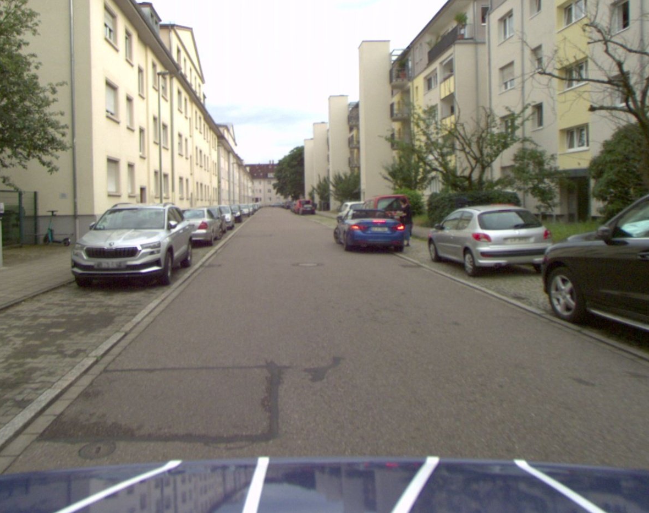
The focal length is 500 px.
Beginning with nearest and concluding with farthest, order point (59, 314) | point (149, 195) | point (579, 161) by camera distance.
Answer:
point (59, 314) < point (579, 161) < point (149, 195)

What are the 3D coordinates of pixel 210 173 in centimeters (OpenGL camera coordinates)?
(-1241, 880, -5136)

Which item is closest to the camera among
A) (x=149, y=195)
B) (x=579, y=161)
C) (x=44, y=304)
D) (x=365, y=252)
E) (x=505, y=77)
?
(x=44, y=304)

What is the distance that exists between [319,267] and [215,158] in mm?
46680

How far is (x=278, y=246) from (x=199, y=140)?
87.6 ft

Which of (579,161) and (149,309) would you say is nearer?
(149,309)

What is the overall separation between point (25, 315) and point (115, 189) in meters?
13.6

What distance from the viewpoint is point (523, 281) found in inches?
444

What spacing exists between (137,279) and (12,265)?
20.2ft

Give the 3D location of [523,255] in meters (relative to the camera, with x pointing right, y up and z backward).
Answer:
(3.81, 0.06, -10.45)

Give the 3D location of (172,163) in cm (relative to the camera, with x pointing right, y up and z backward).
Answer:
(-1004, 606, -3113)

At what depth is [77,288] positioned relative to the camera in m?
9.05

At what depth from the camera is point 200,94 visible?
146 ft

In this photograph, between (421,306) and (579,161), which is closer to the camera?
(421,306)

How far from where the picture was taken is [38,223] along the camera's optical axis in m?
16.9

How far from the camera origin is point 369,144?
46545 mm

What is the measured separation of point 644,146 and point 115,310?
13.3m

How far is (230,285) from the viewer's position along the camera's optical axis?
10298 millimetres

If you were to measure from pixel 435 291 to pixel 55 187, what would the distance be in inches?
548

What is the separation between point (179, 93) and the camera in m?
32.3

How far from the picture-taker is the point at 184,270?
39.1ft

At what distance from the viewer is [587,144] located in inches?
867

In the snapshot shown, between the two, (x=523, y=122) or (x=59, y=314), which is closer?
(x=59, y=314)
